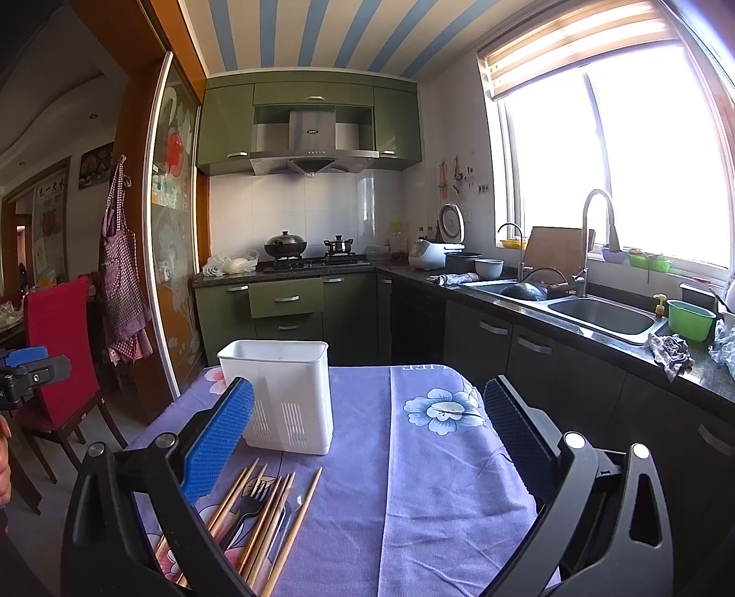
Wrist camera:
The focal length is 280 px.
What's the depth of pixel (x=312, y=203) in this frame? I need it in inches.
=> I'd estimate 89.5 inches.
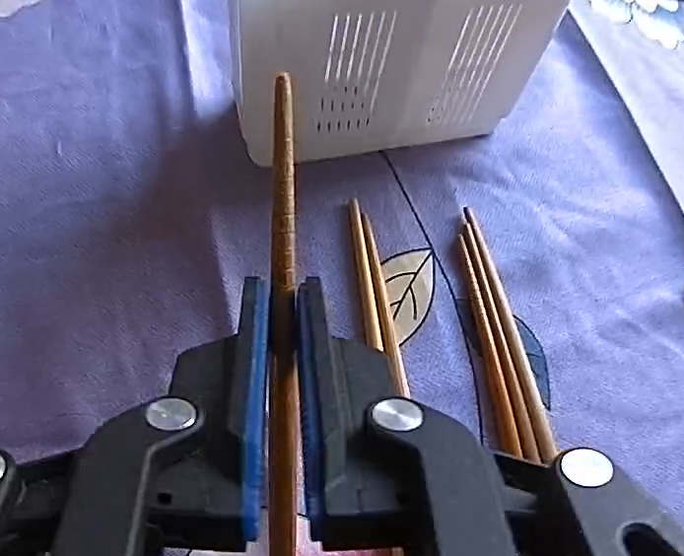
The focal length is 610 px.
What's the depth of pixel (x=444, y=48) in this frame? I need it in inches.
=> I'd estimate 8.8 inches.
